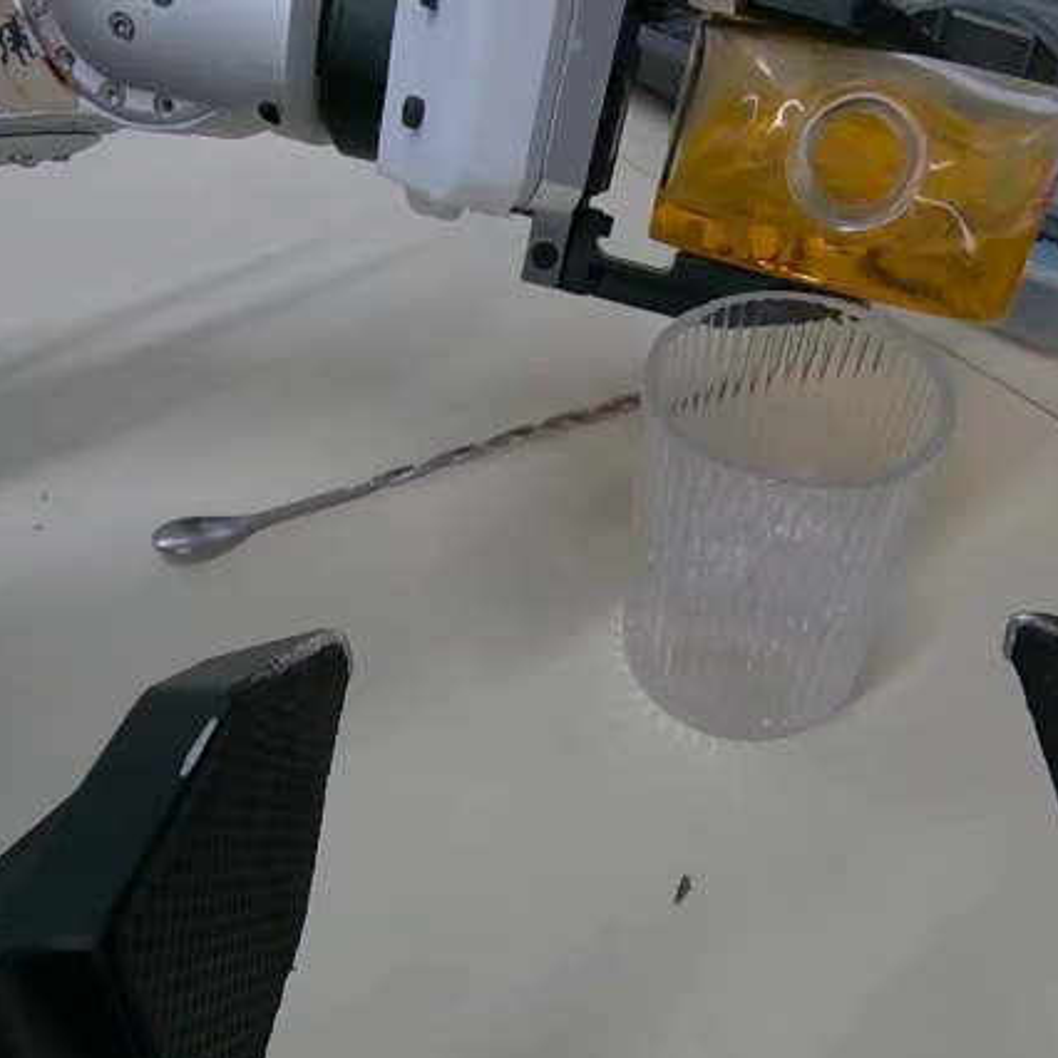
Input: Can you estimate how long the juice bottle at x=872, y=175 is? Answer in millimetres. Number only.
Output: 81
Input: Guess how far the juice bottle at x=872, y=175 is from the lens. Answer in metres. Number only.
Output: 0.211
